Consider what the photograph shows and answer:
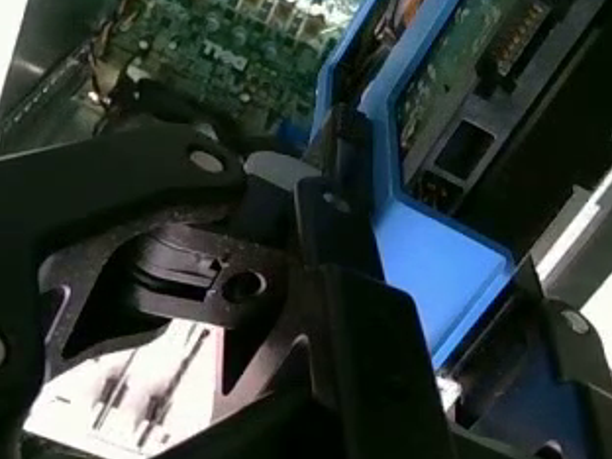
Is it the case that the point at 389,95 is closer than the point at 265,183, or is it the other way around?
the point at 265,183

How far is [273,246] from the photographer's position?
0.111 m

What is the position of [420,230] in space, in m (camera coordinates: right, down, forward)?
(0.019, 0.000, 0.129)

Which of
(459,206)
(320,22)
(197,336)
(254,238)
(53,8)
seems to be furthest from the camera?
(197,336)

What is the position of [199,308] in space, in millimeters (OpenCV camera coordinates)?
(-15, 11, 111)

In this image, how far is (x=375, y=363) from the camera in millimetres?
84

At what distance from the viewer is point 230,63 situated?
45.0 cm

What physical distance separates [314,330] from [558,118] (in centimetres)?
6.2

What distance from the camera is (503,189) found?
0.440ft

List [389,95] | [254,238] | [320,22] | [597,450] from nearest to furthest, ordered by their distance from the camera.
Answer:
1. [597,450]
2. [254,238]
3. [389,95]
4. [320,22]

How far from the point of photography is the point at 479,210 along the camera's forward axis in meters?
0.137

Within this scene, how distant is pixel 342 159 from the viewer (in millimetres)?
141

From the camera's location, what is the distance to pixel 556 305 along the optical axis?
0.128m

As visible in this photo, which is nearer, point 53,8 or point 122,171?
point 122,171

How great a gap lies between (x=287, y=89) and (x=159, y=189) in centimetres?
36.2

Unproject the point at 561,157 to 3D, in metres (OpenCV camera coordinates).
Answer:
(0.044, -0.012, 0.130)

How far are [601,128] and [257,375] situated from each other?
0.232ft

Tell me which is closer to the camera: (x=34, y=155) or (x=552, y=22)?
(x=34, y=155)

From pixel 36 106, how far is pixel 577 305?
0.270 metres

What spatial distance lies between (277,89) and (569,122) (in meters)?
0.340

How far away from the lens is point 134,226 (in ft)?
0.318

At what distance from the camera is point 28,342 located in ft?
0.238

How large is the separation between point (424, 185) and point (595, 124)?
31 millimetres
